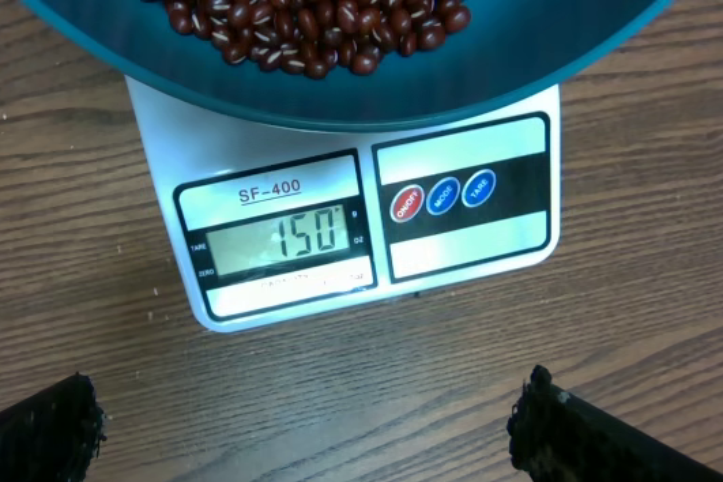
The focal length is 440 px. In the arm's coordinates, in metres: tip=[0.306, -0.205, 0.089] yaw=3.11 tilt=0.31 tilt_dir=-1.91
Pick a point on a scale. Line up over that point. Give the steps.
Scale: at (286, 294)
Spot straight below the gripper: (295, 296)
Error right in the picture: about -0.003 m
Error up in the picture: about 0.001 m
Picture right, in the arm's axes = (cos(yaw), sin(yaw)) = (cos(3.11), sin(3.11)) = (-1.000, 0.032)
Picture up, in the arm's axes = (-sin(yaw), cos(yaw)) = (-0.032, -1.000)
Move = error right * picture right + error up * picture up = -0.003 * (-1.000, 0.032) + 0.001 * (-0.032, -1.000) = (0.003, -0.001) m
Target = tip + move = (0.306, -0.205) + (0.003, -0.001) = (0.309, -0.206) m
Distance to move = sqrt(0.003^2 + (-0.001)^2) = 0.003 m
Lined up before the move (within 0.02 m)? 0.003 < 0.02, so yes
